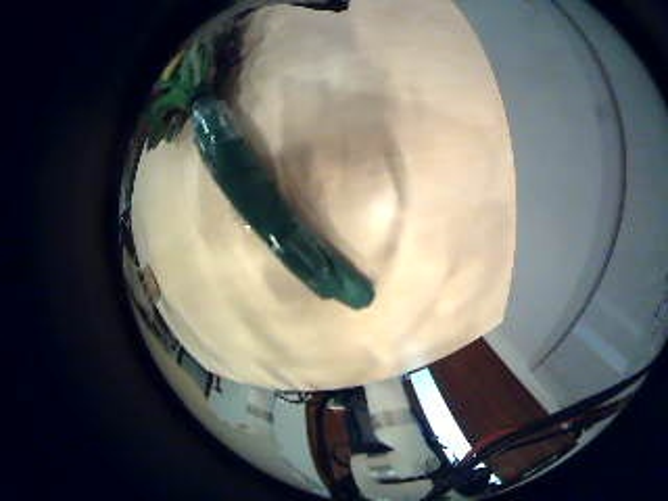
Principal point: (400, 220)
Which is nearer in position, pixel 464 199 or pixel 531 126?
pixel 464 199

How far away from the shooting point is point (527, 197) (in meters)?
0.566

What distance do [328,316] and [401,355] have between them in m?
0.173

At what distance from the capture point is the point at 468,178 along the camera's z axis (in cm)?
17.5

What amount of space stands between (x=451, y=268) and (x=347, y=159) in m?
0.183

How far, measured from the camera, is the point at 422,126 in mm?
144

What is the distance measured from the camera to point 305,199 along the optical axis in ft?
0.435

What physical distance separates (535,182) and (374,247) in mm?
700

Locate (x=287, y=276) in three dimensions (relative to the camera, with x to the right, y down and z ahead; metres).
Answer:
(-0.128, 0.063, 0.145)

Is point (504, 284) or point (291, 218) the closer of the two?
point (291, 218)

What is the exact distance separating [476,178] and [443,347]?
12.98 inches

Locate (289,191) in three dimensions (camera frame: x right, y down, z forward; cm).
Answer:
(-10.6, -2.8, 12.6)

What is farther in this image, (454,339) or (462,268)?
(454,339)

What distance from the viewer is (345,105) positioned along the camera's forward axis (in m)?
0.120

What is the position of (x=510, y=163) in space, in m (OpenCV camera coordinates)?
(0.157, -0.082, 0.189)

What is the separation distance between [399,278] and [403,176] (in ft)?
0.391

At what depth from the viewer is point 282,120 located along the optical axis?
106 millimetres

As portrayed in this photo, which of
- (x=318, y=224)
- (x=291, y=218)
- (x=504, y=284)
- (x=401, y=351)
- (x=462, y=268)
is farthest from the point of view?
(x=504, y=284)

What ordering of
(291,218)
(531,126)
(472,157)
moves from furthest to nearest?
1. (531,126)
2. (472,157)
3. (291,218)

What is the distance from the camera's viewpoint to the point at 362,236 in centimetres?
15.8

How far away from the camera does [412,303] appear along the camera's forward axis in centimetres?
20.1

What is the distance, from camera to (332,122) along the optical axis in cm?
12.1

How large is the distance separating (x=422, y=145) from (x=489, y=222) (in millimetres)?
140
